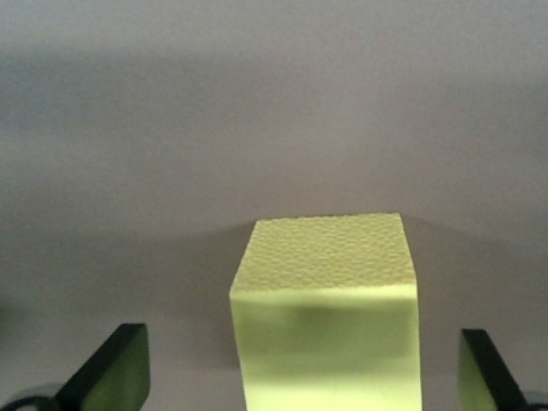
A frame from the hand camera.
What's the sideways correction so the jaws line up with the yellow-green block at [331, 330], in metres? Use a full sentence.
To be in line with the yellow-green block at [331, 330], the fingertips should slide 0.008 m right.
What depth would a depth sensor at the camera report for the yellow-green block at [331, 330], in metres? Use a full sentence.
From where the picture was taken, the yellow-green block at [331, 330] is about 0.165 m away.
